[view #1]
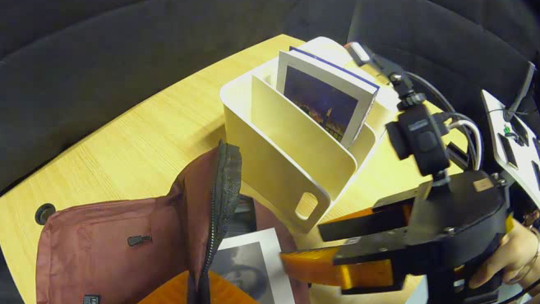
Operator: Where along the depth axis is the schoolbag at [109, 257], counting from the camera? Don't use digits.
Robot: two hundred eighty-two millimetres
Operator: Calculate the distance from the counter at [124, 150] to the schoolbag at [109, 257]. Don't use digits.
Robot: three hundred eight millimetres
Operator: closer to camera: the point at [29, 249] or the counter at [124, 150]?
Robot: the point at [29, 249]
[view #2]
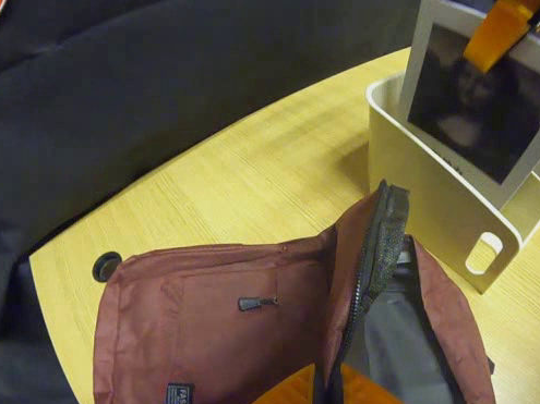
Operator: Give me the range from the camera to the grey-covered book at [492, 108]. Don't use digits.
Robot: two hundred fifty-one millimetres
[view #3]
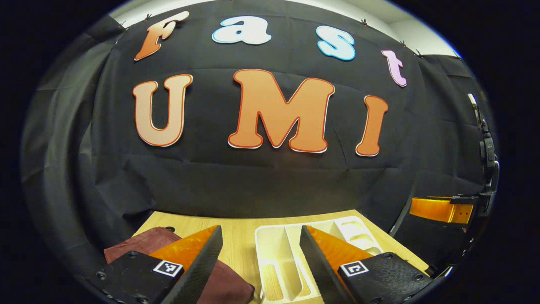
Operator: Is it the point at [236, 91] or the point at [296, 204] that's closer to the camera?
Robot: the point at [236, 91]
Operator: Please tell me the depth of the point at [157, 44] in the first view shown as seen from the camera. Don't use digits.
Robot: four hundred ninety-eight millimetres
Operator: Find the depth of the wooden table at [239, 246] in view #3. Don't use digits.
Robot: three hundred eighty-one millimetres
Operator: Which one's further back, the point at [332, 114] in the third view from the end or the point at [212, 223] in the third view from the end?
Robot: the point at [332, 114] in the third view from the end
